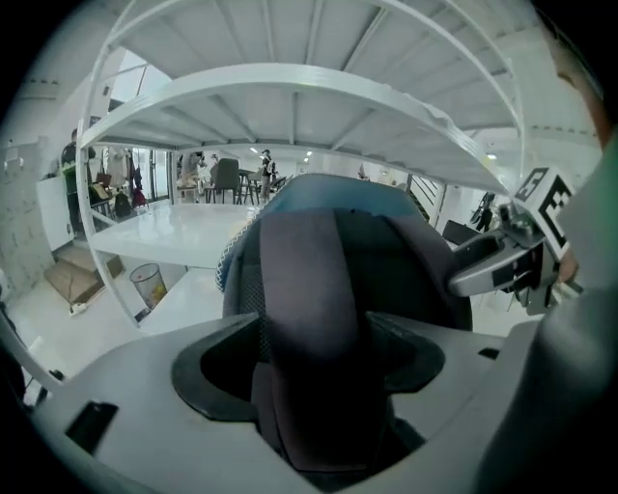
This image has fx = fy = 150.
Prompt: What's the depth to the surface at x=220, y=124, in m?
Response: 0.418

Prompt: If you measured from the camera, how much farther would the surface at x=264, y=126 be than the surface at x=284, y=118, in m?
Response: 0.085

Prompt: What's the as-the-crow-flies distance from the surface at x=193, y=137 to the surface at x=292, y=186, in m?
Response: 0.739

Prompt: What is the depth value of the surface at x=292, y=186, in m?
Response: 0.255

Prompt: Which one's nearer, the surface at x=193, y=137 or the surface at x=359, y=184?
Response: surface at x=359, y=184

